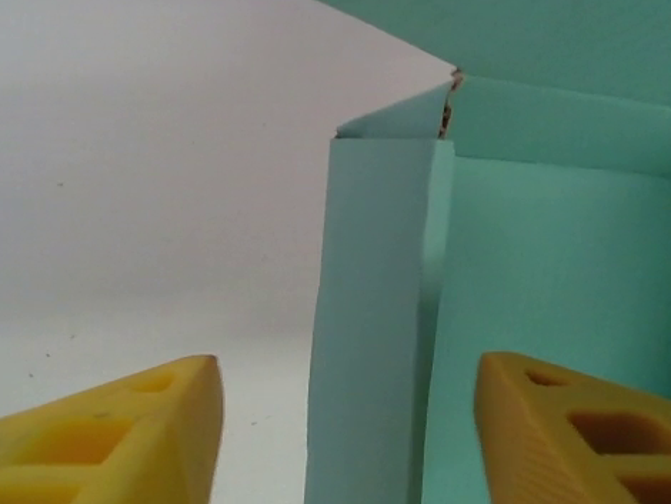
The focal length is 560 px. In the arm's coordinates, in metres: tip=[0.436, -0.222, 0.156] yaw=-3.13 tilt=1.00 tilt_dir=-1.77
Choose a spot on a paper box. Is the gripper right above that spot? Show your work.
Paper box: at (540, 207)
Where the gripper would land: (232, 442)
Gap right in the image ≈ 0.064 m
Gap up in the image ≈ 0.052 m
Image right, in the arm's axes = (cos(yaw), sin(yaw)) = (cos(-3.13), sin(-3.13)) = (-1.000, -0.012)
Image up, in the arm's axes = (-sin(yaw), cos(yaw)) = (0.012, -1.000)
Move = gap right × image right + gap up × image up = 0.064 × (-1.000, -0.012) + 0.052 × (0.012, -1.000) = (-0.063, -0.053) m
New position = tip + move = (0.436, -0.222) + (-0.063, -0.053) = (0.373, -0.275) m
Distance to move = √((-0.063)² + (-0.053)²) = 0.082 m
Lined up (within 0.02 m)? 0.082 ≥ 0.02, so no
